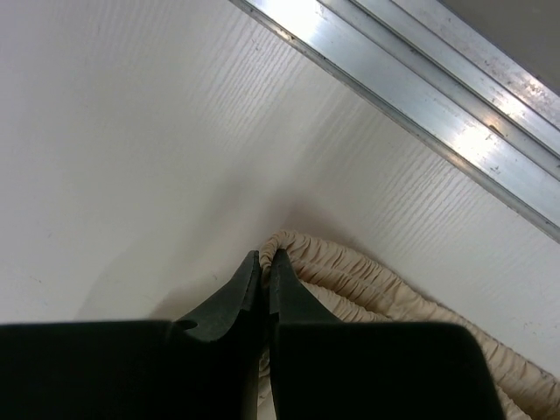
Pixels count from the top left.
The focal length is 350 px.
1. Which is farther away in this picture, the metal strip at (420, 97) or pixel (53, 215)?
pixel (53, 215)
